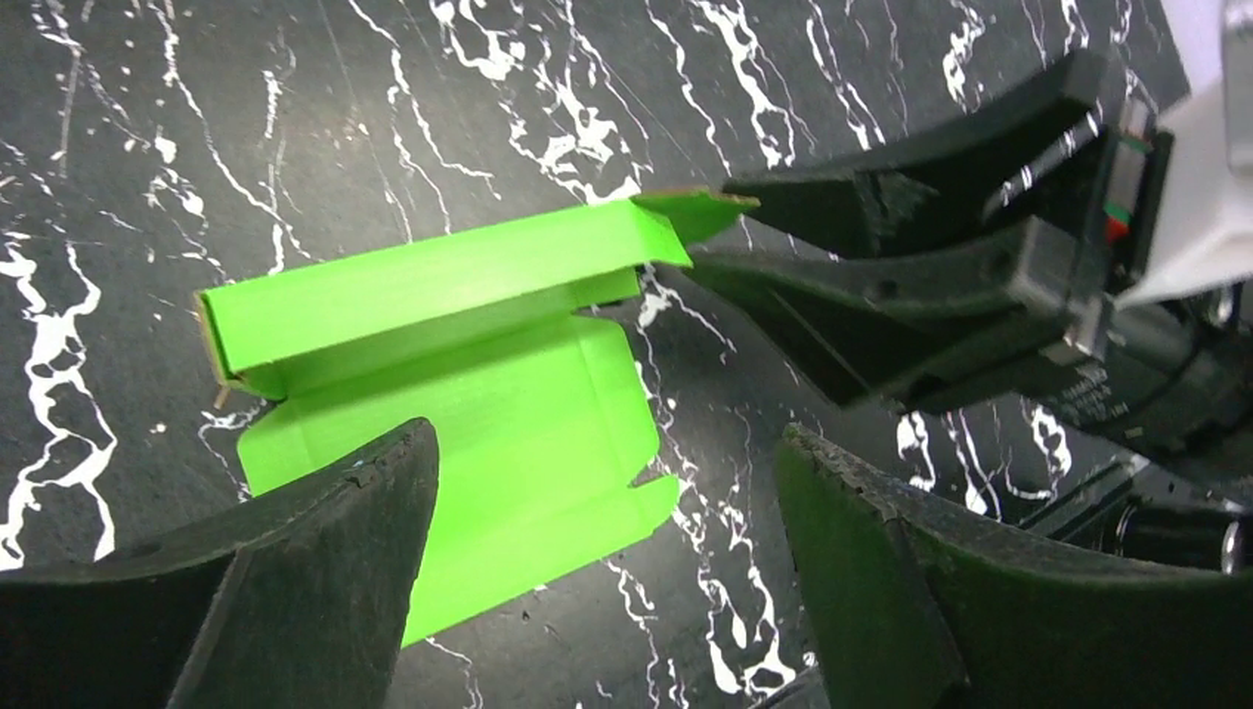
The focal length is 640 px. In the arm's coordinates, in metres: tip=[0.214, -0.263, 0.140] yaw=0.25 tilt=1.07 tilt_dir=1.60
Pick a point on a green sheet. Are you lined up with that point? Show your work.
Green sheet: pixel (463, 370)
Going straight down, the gripper lands at: (495, 446)
Error right in the image ≈ -0.014 m
Error up in the image ≈ 0.030 m
Image right, in the arm's axes = (cos(yaw), sin(yaw)) = (cos(0.25), sin(0.25)) = (0.969, 0.247)
Image up, in the arm's axes = (-sin(yaw), cos(yaw)) = (-0.247, 0.969)
Move = error right * image right + error up * image up = -0.014 * (0.969, 0.247) + 0.030 * (-0.247, 0.969) = (-0.021, 0.026) m
Goal = tip + move = (0.214, -0.263) + (-0.021, 0.026) = (0.193, -0.237) m
Distance to move = sqrt((-0.021)^2 + 0.026^2) = 0.033 m
Lined up (within 0.02 m)? 0.033 >= 0.02, so no
